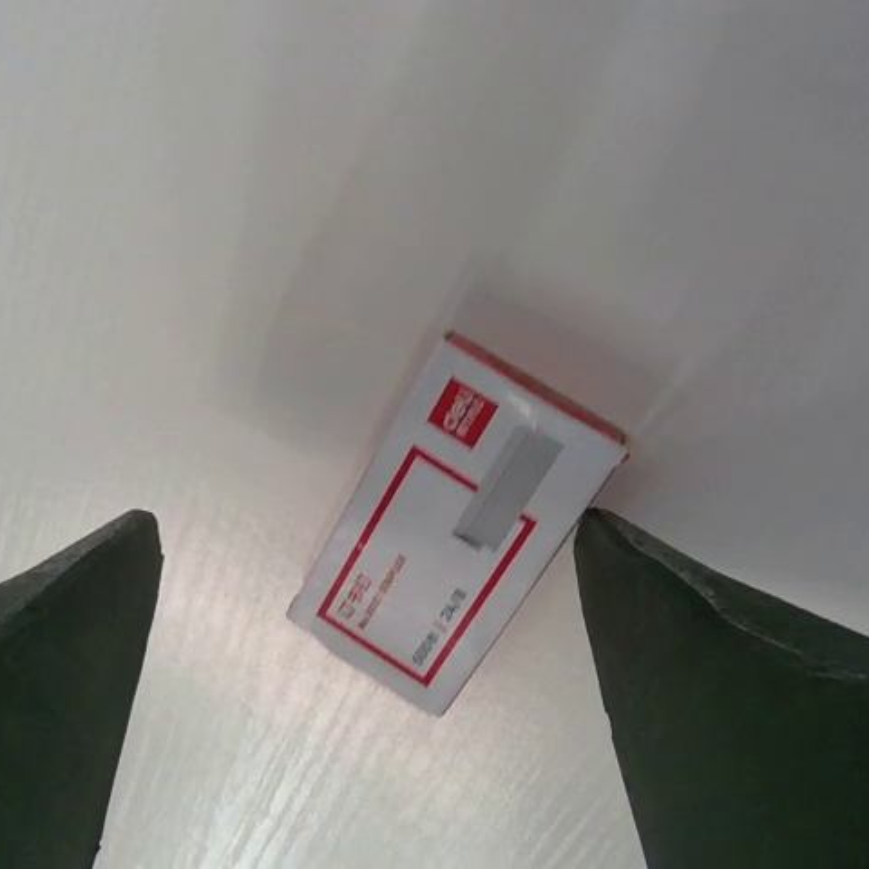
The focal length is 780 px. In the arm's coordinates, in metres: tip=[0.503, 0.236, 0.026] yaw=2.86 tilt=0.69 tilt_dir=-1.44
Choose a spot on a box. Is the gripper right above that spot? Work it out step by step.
Box: pixel (495, 460)
Going straight down, the gripper lands at: (372, 518)
Error right in the picture ~ 0.024 m
Error up in the picture ~ 0.014 m
Picture right, in the arm's axes = (cos(yaw), sin(yaw)) = (cos(2.86), sin(2.86)) = (-0.961, 0.278)
Picture up, in the arm's axes = (-sin(yaw), cos(yaw)) = (-0.278, -0.961)
Move = error right * picture right + error up * picture up = 0.024 * (-0.961, 0.278) + 0.014 * (-0.278, -0.961) = (-0.027, -0.007) m
New position = tip + move = (0.503, 0.236) + (-0.027, -0.007) = (0.476, 0.229) m
Distance to move = sqrt((-0.027)**2 + (-0.007)**2) = 0.028 m
Lined up (within 0.02 m)? 0.028 >= 0.02, so no
